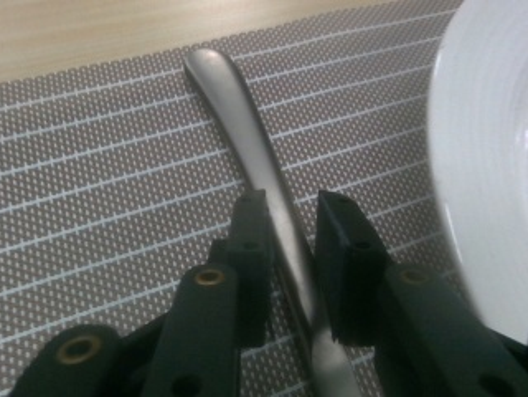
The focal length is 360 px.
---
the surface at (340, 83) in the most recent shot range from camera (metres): 0.137
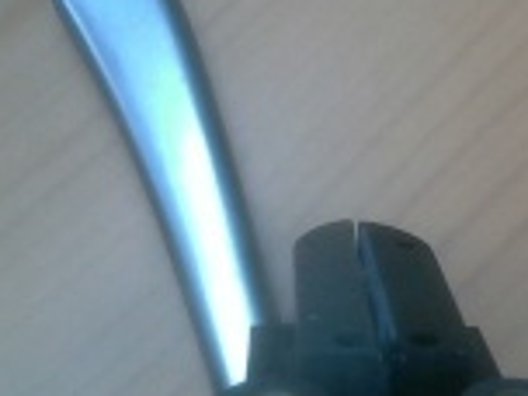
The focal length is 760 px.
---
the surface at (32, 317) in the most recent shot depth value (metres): 0.112
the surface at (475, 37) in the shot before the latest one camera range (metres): 0.107
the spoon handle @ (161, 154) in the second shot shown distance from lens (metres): 0.117
